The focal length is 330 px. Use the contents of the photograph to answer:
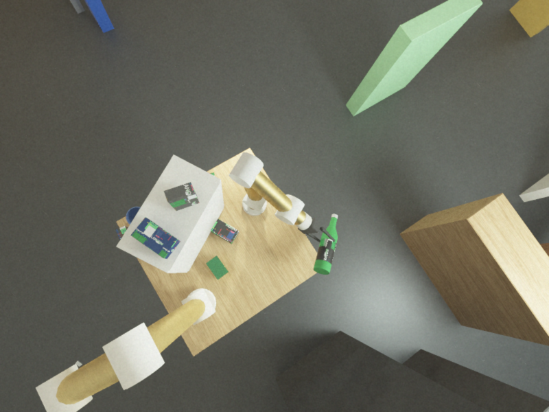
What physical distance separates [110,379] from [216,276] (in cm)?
73.9

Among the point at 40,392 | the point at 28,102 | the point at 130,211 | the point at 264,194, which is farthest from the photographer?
the point at 28,102

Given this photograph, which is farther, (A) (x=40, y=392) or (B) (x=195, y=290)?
(B) (x=195, y=290)

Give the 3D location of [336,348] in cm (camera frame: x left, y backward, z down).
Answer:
(-37.2, -195.9, 85.2)

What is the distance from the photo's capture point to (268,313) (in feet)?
7.110

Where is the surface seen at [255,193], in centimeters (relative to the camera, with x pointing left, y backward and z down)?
(7.8, -136.1, -5.3)

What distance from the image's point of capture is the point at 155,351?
0.821 metres

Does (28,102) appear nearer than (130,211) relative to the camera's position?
No

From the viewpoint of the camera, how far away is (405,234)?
2.321 m

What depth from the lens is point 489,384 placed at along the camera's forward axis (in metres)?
1.597

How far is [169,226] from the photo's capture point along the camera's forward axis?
3.673ft

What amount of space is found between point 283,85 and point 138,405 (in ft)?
7.756

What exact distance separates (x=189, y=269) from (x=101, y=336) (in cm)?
95.5

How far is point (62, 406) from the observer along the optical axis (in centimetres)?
90.4

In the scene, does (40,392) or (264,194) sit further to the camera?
(264,194)

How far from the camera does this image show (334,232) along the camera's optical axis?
1.566 m

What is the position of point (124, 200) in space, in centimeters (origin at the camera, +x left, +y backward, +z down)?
(100.4, -219.3, -3.4)

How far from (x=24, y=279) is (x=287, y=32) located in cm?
253.1

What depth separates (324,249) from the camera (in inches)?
59.68

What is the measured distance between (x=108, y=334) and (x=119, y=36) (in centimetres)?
208.8

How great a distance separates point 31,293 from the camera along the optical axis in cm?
201.4

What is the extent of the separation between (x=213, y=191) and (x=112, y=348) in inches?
22.58

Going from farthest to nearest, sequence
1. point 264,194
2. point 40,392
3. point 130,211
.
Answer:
point 130,211
point 264,194
point 40,392
